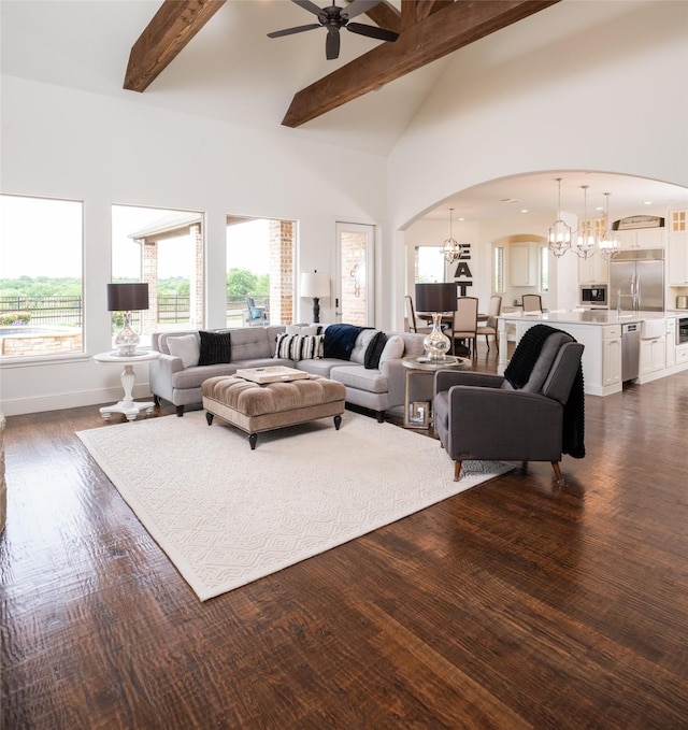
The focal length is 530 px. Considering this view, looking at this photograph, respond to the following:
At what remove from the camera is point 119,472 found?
363 centimetres

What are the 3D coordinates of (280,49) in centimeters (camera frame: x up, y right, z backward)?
(357, -72, -599)

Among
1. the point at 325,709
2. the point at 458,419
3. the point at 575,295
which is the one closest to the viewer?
the point at 325,709

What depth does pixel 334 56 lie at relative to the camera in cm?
439

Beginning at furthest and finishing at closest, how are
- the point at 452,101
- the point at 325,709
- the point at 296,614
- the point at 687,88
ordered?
the point at 452,101, the point at 687,88, the point at 296,614, the point at 325,709

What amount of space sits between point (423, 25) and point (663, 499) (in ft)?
15.0

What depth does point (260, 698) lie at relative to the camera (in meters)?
1.63

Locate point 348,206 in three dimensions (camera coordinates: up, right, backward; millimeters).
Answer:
(2361, 72, -7895)

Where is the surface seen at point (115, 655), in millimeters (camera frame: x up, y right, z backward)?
(-1004, -790, -1827)

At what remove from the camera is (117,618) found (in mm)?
2035

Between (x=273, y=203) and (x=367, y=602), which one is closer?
(x=367, y=602)

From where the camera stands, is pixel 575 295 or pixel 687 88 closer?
pixel 687 88

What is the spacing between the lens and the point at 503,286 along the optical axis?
13.0 metres

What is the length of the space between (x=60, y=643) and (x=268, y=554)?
2.97 feet

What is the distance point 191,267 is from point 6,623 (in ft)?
16.9

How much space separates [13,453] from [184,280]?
10.1ft

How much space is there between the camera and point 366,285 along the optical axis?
829 centimetres

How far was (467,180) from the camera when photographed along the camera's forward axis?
6.88 m

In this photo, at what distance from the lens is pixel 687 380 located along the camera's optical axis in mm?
7016

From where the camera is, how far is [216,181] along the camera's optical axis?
257 inches

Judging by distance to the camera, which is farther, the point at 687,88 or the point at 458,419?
the point at 687,88

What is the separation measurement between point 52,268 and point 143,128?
1.86 m

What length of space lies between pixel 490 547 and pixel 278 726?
1391 millimetres
